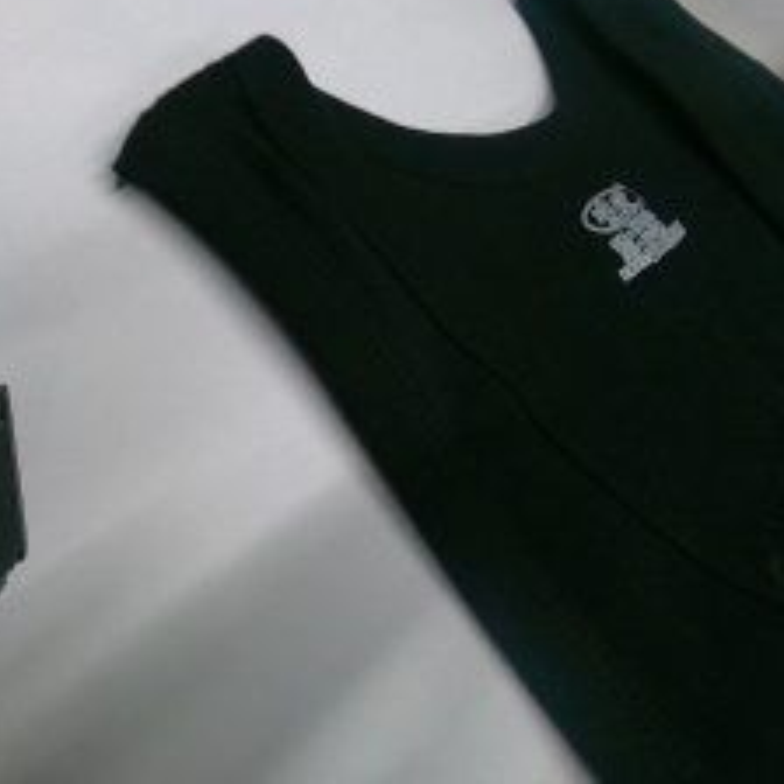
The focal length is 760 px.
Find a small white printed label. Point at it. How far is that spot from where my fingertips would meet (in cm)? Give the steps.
Where the fingertips would meet: pixel (386, 414), depth: about 11.4 cm
Small white printed label: pixel (631, 236), depth: about 19.5 cm
Forward = object depth - fingertip depth = 19.5 - 11.4 = 8.1 cm
Right of the fingertips: about 7.0 cm
Down from the fingertips: about -4.0 cm
Straight-line distance = sqrt(forward^2 + right^2 + down^2) = sqrt(8.1^2 + 7.0^2 + (-4.0)^2) = 11.4 cm
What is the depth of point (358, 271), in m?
0.16
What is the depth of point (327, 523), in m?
0.14
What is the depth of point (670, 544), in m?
0.15
